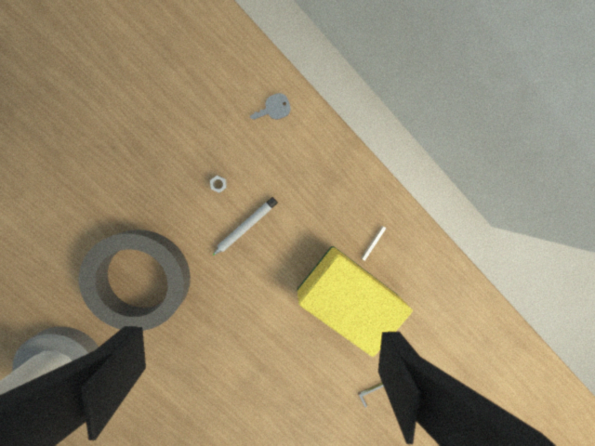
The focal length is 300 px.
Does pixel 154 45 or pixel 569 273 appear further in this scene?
pixel 569 273

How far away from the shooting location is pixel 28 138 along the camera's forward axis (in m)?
0.319

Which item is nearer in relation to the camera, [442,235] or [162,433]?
[442,235]

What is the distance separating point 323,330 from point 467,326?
18.1 cm

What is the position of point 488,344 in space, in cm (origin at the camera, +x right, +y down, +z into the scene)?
(24.2, 15.4, 38.5)

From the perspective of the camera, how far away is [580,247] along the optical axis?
827mm

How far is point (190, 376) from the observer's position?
1.221 feet

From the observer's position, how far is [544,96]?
551 mm

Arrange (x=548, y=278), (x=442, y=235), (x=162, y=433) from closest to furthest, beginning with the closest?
(x=442, y=235), (x=162, y=433), (x=548, y=278)

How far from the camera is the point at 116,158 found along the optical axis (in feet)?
1.073

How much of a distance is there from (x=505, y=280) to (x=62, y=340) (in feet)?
4.658

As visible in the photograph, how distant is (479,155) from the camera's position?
34.21 inches

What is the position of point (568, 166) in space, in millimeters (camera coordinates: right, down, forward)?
(569, -118, 637)

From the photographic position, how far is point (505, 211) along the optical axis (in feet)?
3.293

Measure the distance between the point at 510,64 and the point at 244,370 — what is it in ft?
2.234

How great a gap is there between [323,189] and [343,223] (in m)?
0.046

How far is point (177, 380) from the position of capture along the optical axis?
0.372 metres
